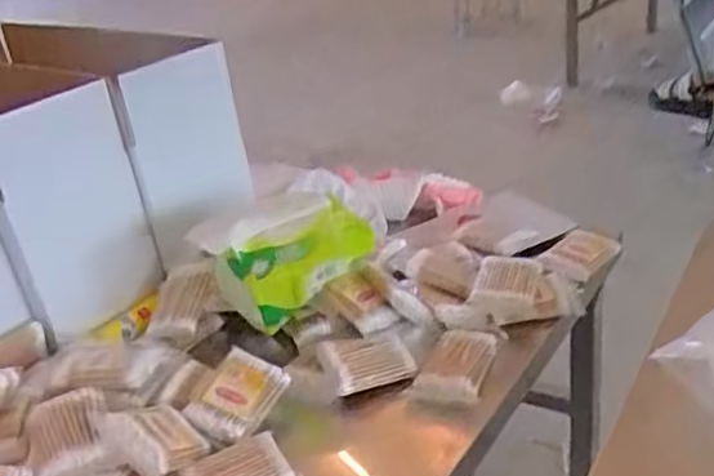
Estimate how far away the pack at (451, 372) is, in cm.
67.9
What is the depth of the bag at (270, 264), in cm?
74.0
